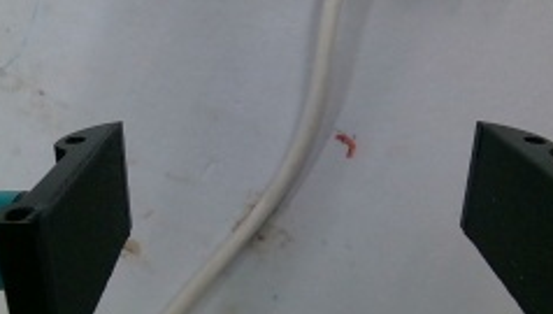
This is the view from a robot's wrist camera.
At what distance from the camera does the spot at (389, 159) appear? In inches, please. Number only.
8.6
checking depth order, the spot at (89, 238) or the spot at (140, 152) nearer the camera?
spot at (89, 238)
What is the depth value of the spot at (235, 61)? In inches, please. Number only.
8.6
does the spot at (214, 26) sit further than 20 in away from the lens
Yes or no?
No
